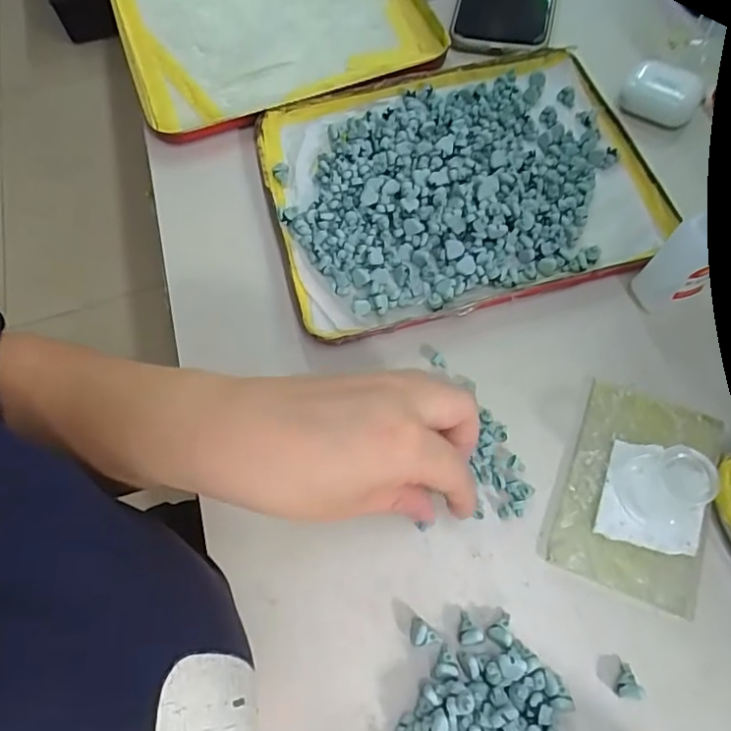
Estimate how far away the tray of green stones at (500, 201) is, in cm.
38.2
